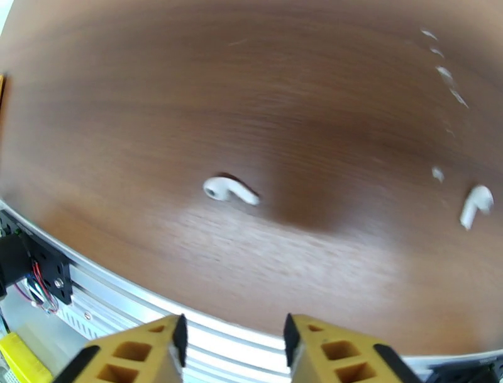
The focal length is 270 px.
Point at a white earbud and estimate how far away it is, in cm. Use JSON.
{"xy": [219, 188], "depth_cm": 17.4}
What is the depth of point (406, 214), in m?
0.144
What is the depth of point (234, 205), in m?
0.173
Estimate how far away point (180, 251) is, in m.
0.191
